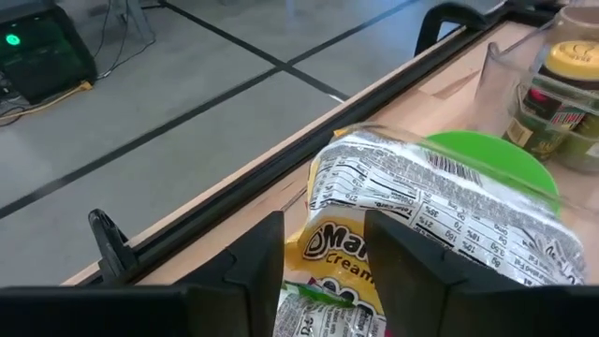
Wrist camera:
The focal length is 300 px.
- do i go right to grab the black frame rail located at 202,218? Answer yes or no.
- no
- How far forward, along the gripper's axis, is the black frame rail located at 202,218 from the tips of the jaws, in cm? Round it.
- Looks like 15 cm.
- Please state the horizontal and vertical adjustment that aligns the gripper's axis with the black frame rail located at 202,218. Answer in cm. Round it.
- Move the gripper 10 cm left and 8 cm down.
